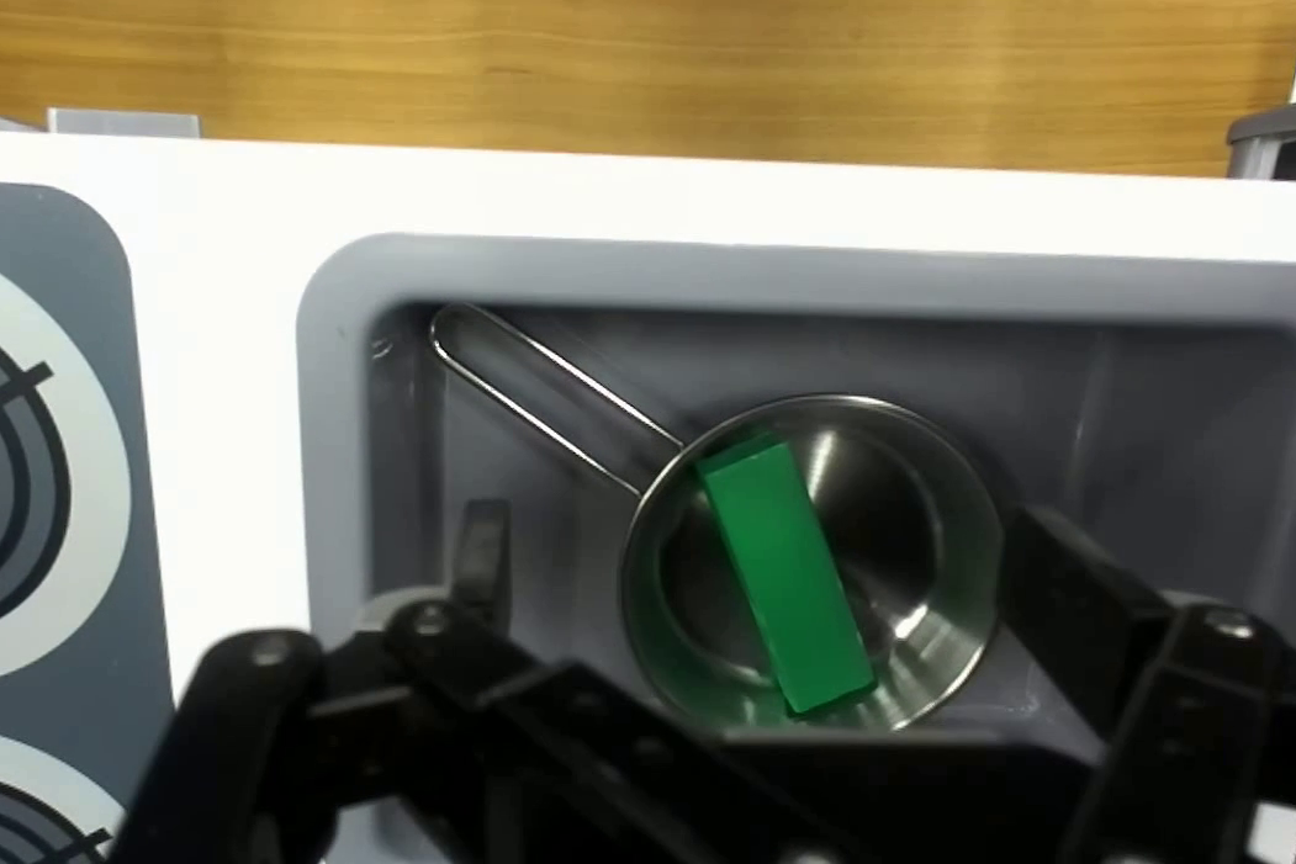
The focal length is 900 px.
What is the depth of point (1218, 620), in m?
0.115
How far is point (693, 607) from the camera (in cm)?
30.0
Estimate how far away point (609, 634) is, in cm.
30.8
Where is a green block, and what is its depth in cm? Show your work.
Position in the image: (789, 582)
Edges: (743, 589), (832, 556)
Apparent size = sqrt((832 - 743)**2 + (589 - 556)**2) = 95 px
Actual size ~ 3.0 cm
Distance = focal length * actual size / apparent size = 900 * 3.0 / 95 = 28.4 cm
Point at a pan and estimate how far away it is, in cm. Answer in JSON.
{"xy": [893, 519], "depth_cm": 29.2}
